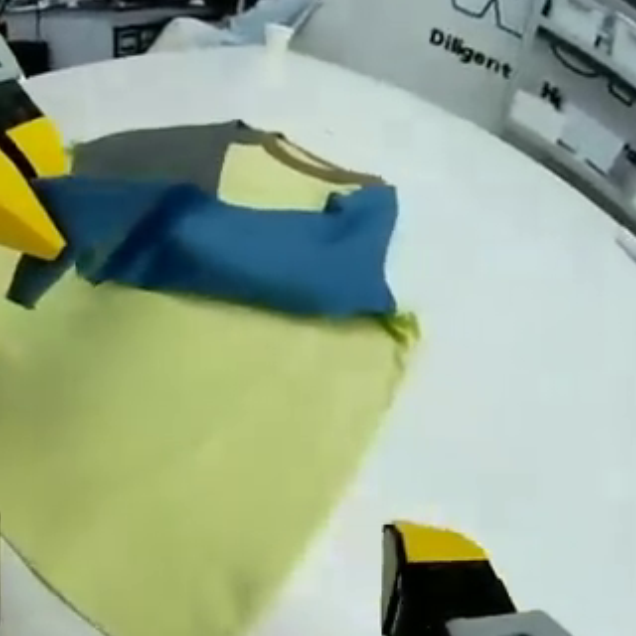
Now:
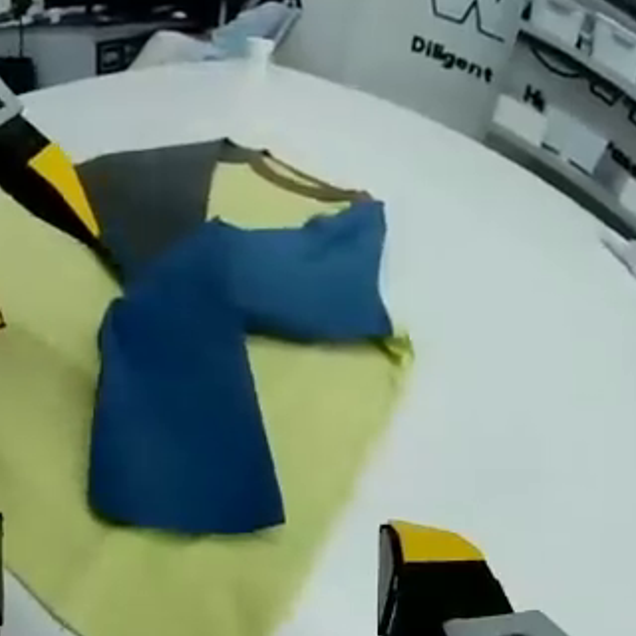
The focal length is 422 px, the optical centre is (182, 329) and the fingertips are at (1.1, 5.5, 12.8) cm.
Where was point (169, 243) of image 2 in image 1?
[175, 220]
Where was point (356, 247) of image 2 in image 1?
[365, 229]
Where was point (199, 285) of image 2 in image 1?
[203, 262]
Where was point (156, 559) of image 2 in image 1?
[150, 531]
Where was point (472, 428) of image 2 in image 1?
[476, 413]
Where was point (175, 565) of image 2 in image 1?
[170, 537]
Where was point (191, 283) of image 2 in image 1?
[195, 260]
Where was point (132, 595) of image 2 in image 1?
[124, 566]
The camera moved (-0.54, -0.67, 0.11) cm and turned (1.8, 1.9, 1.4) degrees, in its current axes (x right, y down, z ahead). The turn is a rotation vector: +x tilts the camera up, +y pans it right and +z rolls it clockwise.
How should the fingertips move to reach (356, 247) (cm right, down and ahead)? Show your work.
In image 1: (365, 229)
Lens distortion: too large to triangulate
Depth ≈ 29.6 cm
Right of the camera ≈ 13.2 cm
Down from the camera ≈ -6.2 cm
Offset = (right, down, depth) - fingertips = (13.2, -6.2, 29.6) - (1.1, 5.5, 12.8) = (12.1, -11.7, 16.8) cm
Would the fingertips close on that exact spot? no
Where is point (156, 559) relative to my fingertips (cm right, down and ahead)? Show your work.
In image 1: (150, 531)
Lens distortion: too large to triangulate
Depth ≈ 15.6 cm
Right of the camera ≈ -1.1 cm
Down from the camera ≈ 9.5 cm
Offset = (right, down, depth) - fingertips = (-1.1, 9.5, 15.6) - (1.1, 5.5, 12.8) = (-2.2, 4.0, 2.8) cm
Would the fingertips close on that exact spot? no
